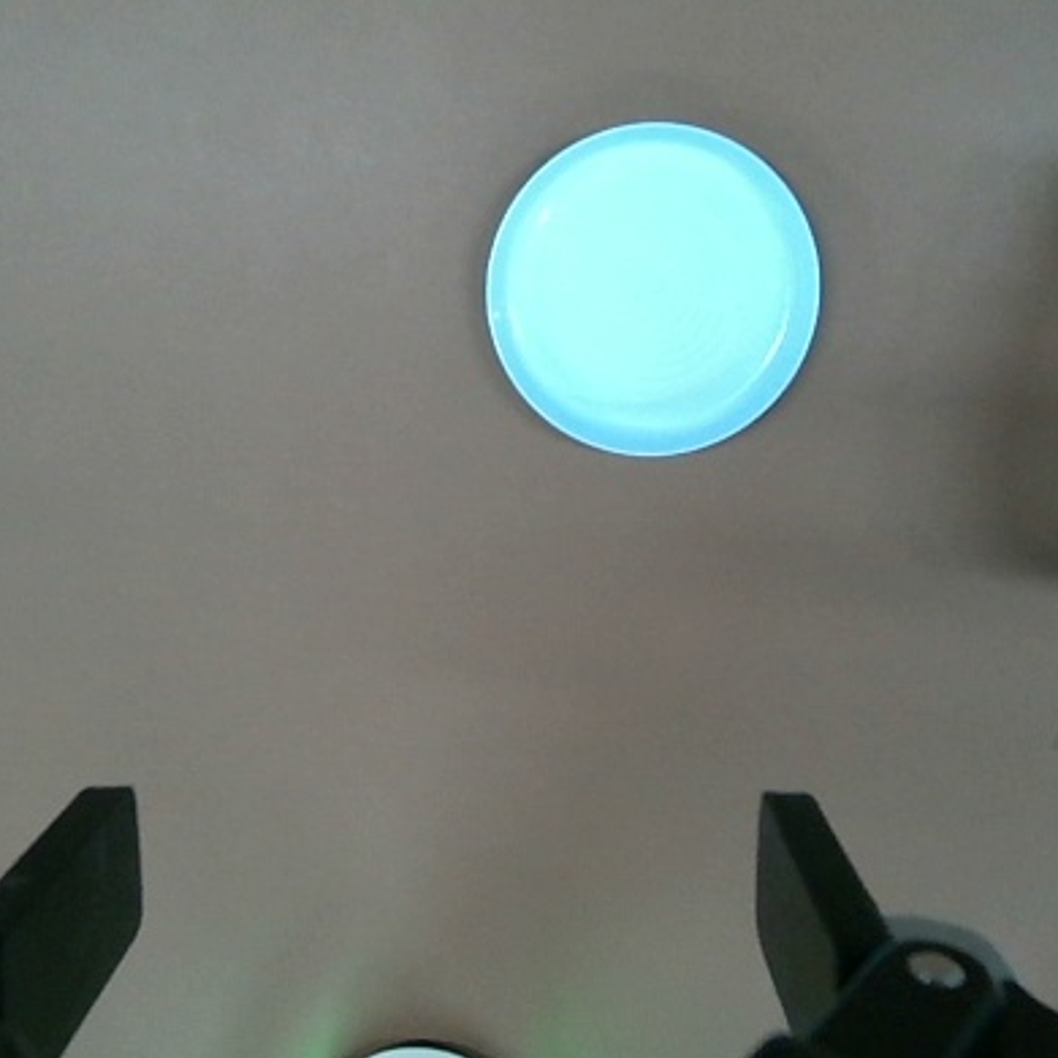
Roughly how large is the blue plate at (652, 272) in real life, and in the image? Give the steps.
Real size ~ 18.4 cm
Edges: (652, 123), (652, 454)
Size in pixels = 454 - 123 = 331 px
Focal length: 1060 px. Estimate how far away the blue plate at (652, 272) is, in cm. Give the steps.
Depth = focal length * real size / size in pixels = 1060 * 18.4 / 331 = 58.9 cm
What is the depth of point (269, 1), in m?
0.589
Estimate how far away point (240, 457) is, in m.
0.645
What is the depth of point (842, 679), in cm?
64.3
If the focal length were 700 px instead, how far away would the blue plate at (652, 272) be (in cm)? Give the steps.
Depth = focal length * real size / size in pixels = 700 * 18.4 / 331 = 38.9 cm
